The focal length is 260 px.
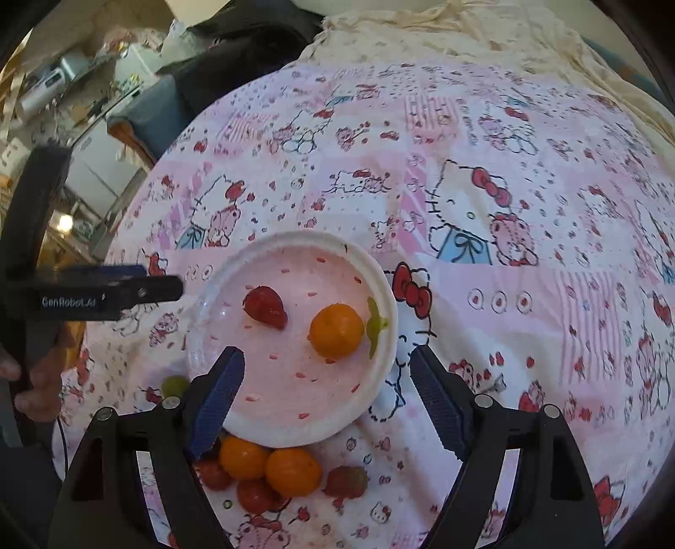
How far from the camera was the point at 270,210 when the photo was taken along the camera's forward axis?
11.71 inches

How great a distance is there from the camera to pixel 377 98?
370 millimetres

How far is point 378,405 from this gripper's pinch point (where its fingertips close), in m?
0.083

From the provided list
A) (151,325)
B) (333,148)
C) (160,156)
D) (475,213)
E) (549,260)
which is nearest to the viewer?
(549,260)

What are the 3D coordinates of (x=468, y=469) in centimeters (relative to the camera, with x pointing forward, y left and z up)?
(4.4, -3.5, -4.7)

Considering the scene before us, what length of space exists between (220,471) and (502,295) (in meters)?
0.275

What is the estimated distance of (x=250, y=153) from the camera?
0.367 meters

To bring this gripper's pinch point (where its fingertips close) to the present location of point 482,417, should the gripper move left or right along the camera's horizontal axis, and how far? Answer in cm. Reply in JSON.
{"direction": "right", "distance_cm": 4.7}

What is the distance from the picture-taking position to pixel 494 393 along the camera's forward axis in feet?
0.491

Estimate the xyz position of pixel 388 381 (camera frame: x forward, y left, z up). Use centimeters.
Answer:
(19.0, -4.8, -7.9)

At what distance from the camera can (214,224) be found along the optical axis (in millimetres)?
304

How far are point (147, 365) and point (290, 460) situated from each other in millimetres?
199

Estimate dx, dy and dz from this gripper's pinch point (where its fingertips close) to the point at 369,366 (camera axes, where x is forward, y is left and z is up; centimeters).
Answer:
(6.1, -3.1, -2.9)

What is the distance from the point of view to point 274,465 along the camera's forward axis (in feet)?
0.504

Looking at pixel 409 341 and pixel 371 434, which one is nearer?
pixel 371 434

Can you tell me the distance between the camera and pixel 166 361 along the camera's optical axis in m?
0.234

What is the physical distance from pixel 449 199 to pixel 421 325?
13.4 cm

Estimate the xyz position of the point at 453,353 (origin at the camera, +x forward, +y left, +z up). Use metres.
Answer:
(0.177, -0.097, -0.056)

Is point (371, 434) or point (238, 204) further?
point (238, 204)

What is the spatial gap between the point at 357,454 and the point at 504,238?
22.3 cm

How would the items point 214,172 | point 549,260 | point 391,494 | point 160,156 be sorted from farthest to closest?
1. point 160,156
2. point 214,172
3. point 549,260
4. point 391,494

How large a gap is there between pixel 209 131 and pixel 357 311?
42.2 centimetres

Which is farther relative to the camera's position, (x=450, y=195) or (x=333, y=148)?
(x=333, y=148)

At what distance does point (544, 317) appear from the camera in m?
0.153

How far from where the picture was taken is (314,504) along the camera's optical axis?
15.0 centimetres

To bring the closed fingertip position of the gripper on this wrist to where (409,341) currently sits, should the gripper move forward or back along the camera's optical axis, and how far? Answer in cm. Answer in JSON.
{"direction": "forward", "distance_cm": 6.6}

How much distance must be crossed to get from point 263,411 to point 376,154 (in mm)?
316
